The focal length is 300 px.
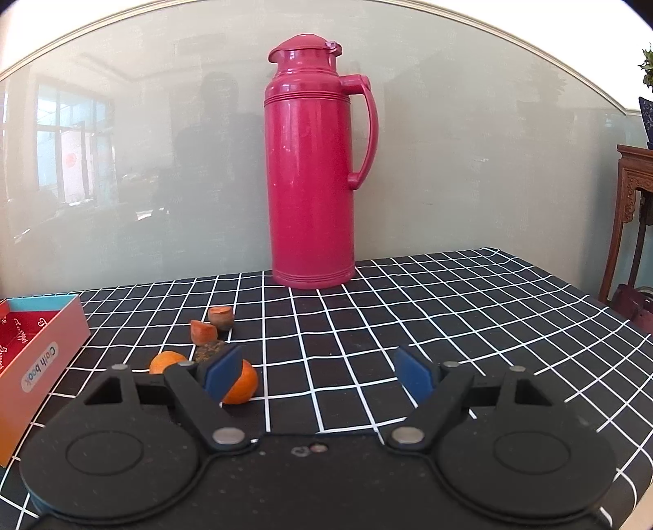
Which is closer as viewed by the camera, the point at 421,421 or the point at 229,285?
the point at 421,421

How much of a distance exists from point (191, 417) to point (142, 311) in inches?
15.19

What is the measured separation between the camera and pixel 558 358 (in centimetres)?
23.5

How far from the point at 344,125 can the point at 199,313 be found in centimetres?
32.0

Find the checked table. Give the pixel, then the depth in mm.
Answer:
[449, 326], 323 mm

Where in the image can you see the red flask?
(312,162)

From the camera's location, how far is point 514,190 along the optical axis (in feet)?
1.901

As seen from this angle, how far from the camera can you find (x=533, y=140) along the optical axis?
0.547 m

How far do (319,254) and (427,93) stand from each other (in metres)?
0.386

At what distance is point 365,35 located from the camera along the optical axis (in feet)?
1.386

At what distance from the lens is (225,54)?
399mm

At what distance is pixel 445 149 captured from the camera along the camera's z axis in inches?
20.62

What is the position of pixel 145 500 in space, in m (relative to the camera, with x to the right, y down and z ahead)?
(-0.029, 0.037, 0.034)

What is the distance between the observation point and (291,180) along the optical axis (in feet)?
1.310

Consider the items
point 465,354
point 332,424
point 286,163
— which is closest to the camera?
point 332,424

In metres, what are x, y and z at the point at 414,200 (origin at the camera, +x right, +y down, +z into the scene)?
(0.180, -0.147, 0.548)

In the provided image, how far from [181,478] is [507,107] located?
0.774 metres

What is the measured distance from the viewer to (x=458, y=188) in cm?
55.6

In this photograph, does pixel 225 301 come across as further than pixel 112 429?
Yes

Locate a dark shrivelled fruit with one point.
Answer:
[209,349]
